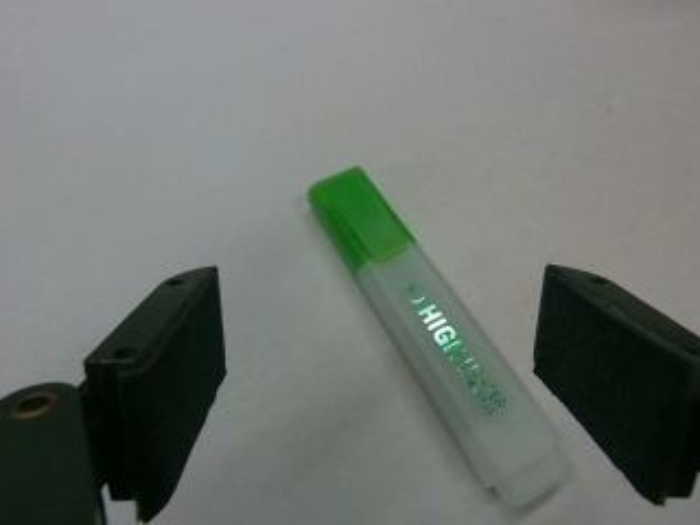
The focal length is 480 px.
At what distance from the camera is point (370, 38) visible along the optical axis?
0.252 metres

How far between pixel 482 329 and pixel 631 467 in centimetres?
9.3

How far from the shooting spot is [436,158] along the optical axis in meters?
0.209

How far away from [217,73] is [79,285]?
0.127 metres

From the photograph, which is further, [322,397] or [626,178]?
[626,178]

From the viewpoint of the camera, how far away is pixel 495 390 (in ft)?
0.490

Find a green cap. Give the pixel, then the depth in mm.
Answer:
(362, 222), 175 mm

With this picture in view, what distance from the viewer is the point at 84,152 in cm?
21.5

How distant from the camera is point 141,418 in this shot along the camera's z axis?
0.066 metres

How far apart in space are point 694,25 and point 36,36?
1.170 ft

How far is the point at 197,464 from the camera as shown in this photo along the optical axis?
0.148 metres

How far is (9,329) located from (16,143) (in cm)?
9.8

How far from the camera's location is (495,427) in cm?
14.5

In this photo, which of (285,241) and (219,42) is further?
(219,42)

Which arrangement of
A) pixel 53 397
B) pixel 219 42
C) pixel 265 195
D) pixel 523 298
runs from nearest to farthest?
pixel 53 397 < pixel 523 298 < pixel 265 195 < pixel 219 42

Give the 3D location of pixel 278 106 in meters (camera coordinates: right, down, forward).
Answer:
(-0.034, -0.075, 0.228)

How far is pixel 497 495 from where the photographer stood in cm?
14.3

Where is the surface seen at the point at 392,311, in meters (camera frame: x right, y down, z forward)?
(0.014, 0.017, 0.162)
